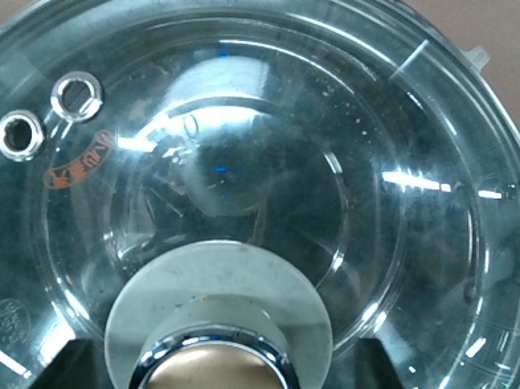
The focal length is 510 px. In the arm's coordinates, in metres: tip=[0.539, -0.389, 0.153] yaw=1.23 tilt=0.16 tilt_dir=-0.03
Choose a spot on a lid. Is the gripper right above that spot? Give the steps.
Lid: at (271, 109)
Spot straight below the gripper: (224, 355)
Error right in the picture ~ 0.019 m
Error up in the picture ~ 0.072 m
Picture right, in the arm's axes = (cos(yaw), sin(yaw)) = (cos(1.23), sin(1.23)) = (0.334, 0.942)
Picture up, in the arm's axes = (-sin(yaw), cos(yaw)) = (-0.942, 0.334)
Move = error right * picture right + error up * picture up = 0.019 * (0.334, 0.942) + 0.072 * (-0.942, 0.334) = (-0.061, 0.042) m
New position = tip + move = (0.539, -0.389) + (-0.061, 0.042) = (0.478, -0.347) m
Length of the move = sqrt((-0.061)**2 + 0.042**2) = 0.074 m
Lined up (within 0.02 m)? 0.074 >= 0.02, so no
